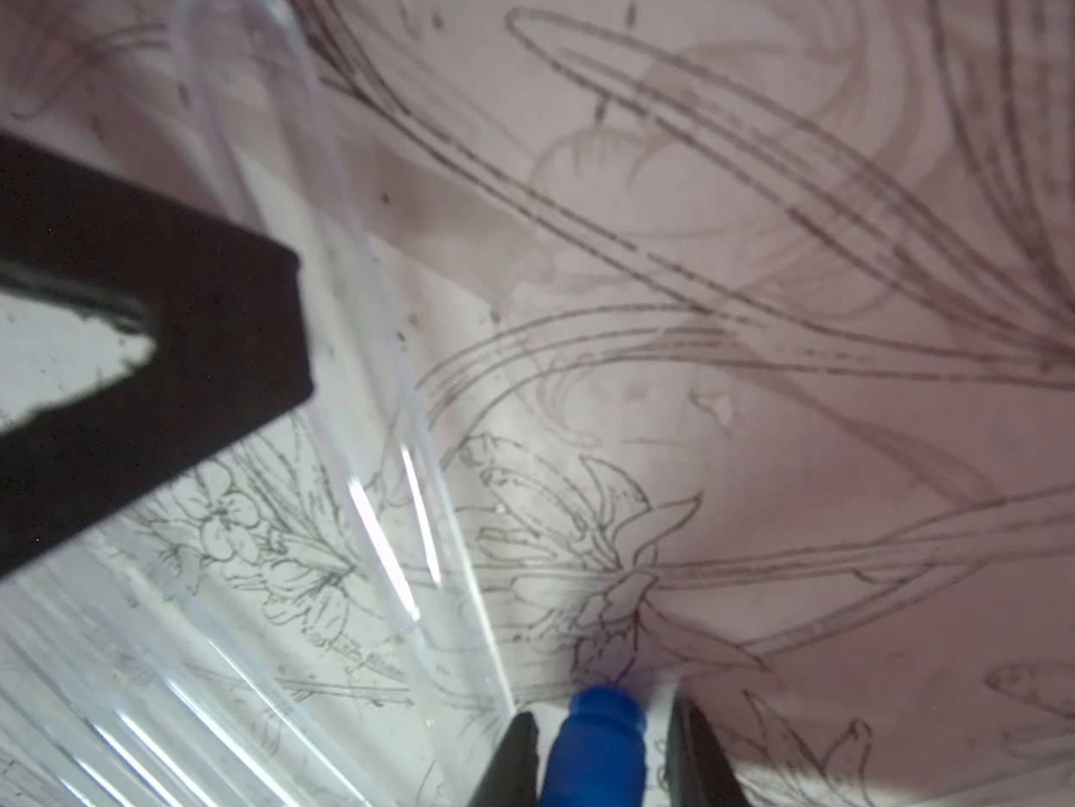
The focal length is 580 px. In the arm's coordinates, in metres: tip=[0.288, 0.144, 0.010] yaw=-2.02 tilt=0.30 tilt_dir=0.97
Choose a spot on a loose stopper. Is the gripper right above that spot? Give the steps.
Loose stopper: at (592, 773)
Where the gripper would land: (608, 747)
Offset right in the picture ≈ 0.001 m
Offset up in the picture ≈ 0.010 m (as if seen from straight overhead; perspective puts the point's pixel below the landing spot)
Picture right, in the arm's axes = (cos(yaw), sin(yaw)) = (cos(-2.02), sin(-2.02)) = (-0.434, -0.901)
Picture up, in the arm's axes = (-sin(yaw), cos(yaw)) = (0.901, -0.434)
Move = offset right · picture right + offset up · picture up = 0.001 · (-0.434, -0.901) + 0.010 · (0.901, -0.434) = (0.009, -0.005) m
Goal = tip + move = (0.288, 0.144) + (0.009, -0.005) = (0.297, 0.139) m
Length of the move = √(0.009² + (-0.005)²) = 0.010 m
Lined up (within 0.02 m)? 0.010 < 0.02, so yes
